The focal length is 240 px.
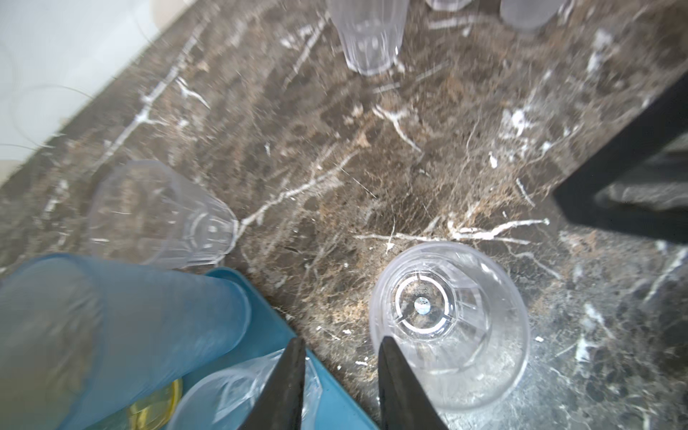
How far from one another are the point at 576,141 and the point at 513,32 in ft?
0.418

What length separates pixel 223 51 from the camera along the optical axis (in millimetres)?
325

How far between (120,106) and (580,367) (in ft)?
1.894

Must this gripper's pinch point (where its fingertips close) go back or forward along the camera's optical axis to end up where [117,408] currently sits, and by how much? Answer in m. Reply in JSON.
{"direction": "forward", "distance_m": 0.030}

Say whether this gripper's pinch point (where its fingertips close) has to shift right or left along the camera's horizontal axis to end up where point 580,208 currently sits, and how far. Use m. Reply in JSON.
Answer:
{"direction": "right", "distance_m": 0.090}

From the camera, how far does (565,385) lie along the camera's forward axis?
18.9cm

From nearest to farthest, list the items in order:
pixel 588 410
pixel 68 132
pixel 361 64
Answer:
pixel 588 410
pixel 361 64
pixel 68 132

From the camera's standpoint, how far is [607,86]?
229 mm

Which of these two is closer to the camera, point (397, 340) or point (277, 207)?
point (397, 340)

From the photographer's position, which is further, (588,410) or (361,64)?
(361,64)

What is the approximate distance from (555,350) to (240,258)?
0.294m

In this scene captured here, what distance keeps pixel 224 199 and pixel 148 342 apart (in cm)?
17.2

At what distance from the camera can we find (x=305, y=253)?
0.247 meters

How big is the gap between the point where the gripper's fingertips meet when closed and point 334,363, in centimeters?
14.8

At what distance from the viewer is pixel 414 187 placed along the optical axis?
242 millimetres

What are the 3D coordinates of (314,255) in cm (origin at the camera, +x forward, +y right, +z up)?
(24.5, -2.8, -3.8)

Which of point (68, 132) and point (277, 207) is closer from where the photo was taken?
point (277, 207)

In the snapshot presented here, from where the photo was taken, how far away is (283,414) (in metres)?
0.062

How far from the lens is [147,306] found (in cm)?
13.1

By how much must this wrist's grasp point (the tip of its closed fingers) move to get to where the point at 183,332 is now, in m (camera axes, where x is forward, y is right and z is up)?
(0.058, -0.099, -0.018)

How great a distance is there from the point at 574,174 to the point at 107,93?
517 mm

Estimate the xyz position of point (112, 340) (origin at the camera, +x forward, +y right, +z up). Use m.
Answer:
(0.110, -0.104, -0.053)

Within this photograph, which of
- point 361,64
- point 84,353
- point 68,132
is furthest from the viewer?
point 68,132

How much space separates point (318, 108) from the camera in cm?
28.0

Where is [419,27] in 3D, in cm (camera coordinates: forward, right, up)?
(28.0, 9.0, 20.4)

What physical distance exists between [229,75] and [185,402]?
328 mm

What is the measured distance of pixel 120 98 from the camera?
340 mm
